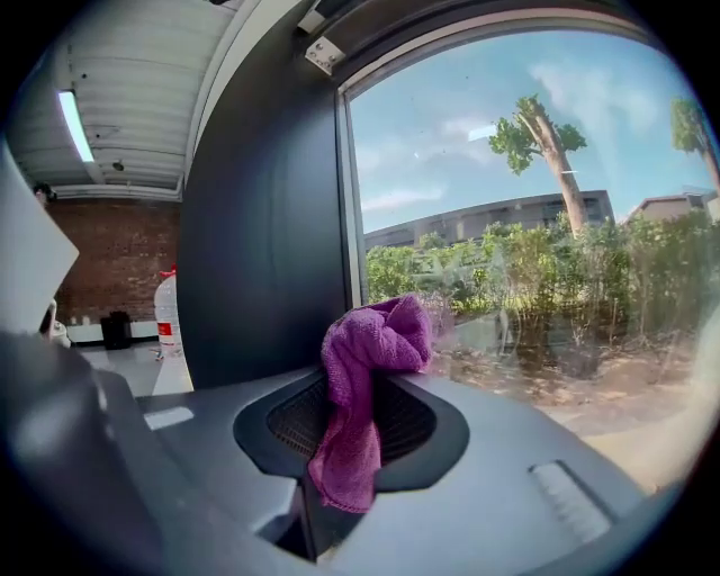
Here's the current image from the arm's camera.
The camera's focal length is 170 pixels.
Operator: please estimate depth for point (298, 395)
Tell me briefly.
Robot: Seen from the camera, point (298, 395) lies at a depth of 6.5 centimeters.
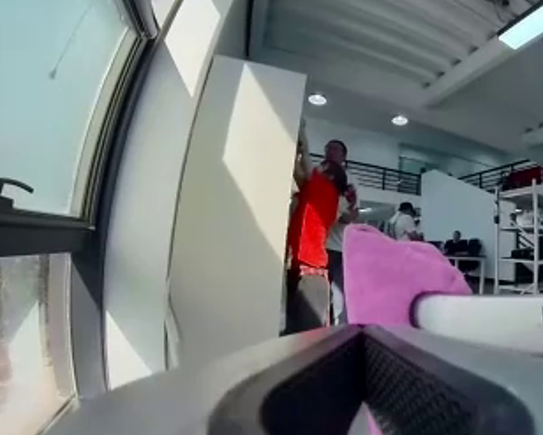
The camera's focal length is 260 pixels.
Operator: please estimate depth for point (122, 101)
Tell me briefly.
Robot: Seen from the camera, point (122, 101) lies at a depth of 96.3 centimeters.
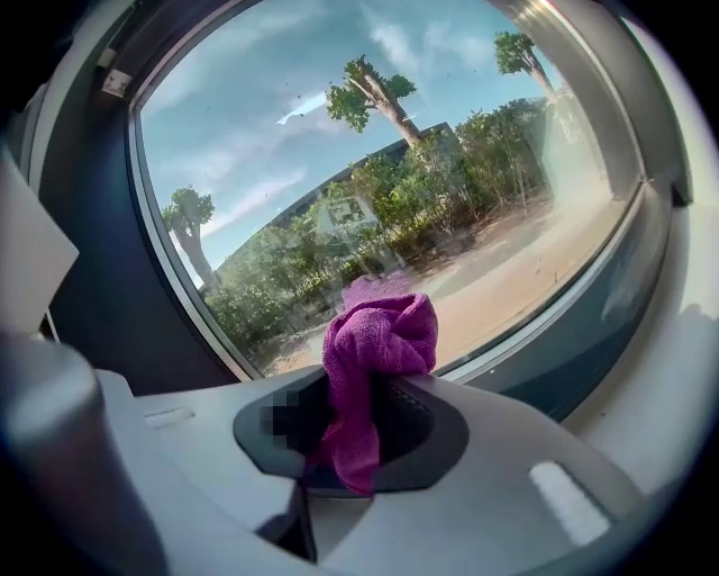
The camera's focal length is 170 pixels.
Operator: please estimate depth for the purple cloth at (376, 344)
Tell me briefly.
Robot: Seen from the camera, the purple cloth at (376, 344) lies at a depth of 8.8 centimeters.
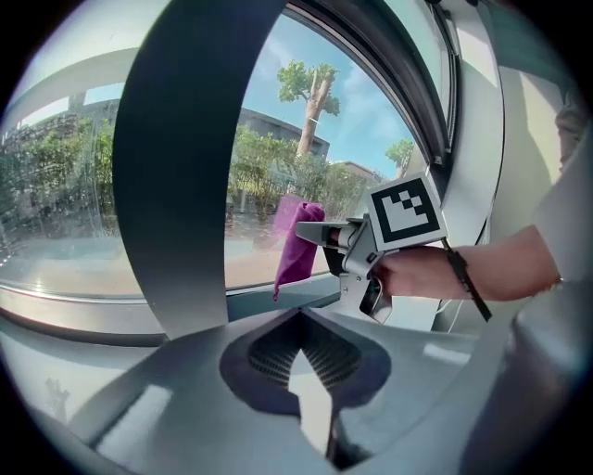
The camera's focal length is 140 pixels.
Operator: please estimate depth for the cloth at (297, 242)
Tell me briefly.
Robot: Seen from the camera, the cloth at (297, 242) lies at a depth of 21.9 centimeters.
